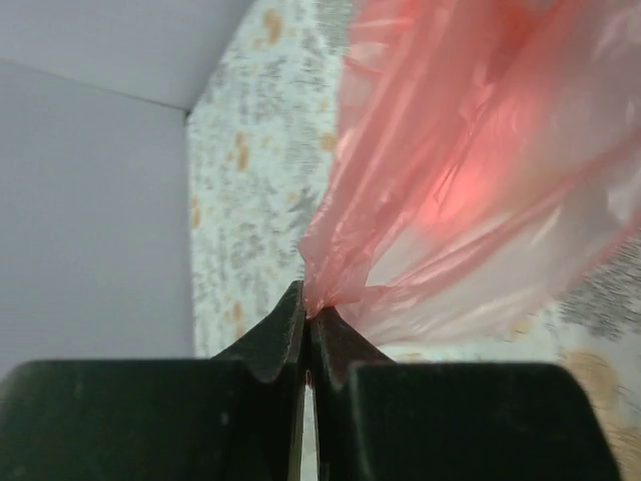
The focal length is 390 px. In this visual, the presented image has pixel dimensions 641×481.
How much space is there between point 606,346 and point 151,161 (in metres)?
0.791

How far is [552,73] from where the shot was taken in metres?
0.222

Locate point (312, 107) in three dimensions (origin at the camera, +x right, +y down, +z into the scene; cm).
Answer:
(0.0, -15.3, 44.1)

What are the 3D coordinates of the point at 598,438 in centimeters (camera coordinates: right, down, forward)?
(2.3, 1.5, 3.1)

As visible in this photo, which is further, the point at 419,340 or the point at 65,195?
the point at 65,195

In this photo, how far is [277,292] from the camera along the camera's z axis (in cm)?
46.5

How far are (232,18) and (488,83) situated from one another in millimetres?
581

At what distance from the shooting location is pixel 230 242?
59.0 centimetres

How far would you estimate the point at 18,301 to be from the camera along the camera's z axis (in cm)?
58.0

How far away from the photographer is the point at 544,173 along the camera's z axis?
8.74 inches

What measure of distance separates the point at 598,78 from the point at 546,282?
111mm

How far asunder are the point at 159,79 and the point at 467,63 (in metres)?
0.710

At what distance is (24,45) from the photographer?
2.224ft

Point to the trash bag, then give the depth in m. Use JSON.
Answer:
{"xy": [471, 171], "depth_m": 0.251}

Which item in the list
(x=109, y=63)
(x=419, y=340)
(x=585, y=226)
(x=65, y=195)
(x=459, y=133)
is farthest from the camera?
(x=109, y=63)

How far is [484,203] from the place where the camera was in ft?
0.806

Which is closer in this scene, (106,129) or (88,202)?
(88,202)

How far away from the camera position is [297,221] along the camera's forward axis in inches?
17.49
